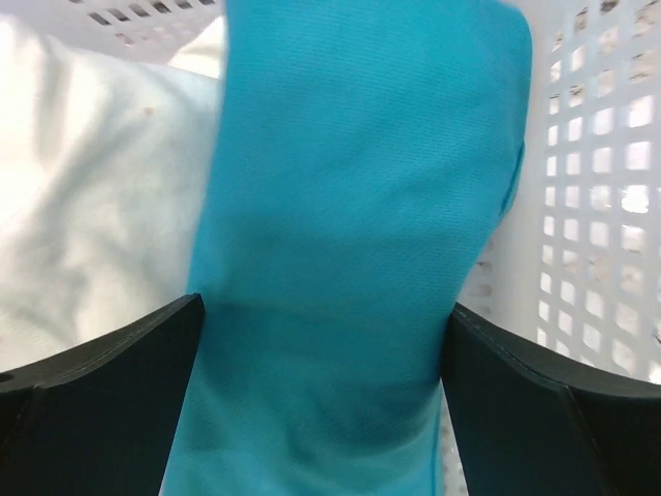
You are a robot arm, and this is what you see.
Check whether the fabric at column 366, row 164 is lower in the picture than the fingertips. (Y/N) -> N
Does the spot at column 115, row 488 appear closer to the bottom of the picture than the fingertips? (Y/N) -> Y
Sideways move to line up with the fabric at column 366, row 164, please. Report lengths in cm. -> Right by 1.6 cm
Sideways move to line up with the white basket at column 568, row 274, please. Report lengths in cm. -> Right by 9.6 cm
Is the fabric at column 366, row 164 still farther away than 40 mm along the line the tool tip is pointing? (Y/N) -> N
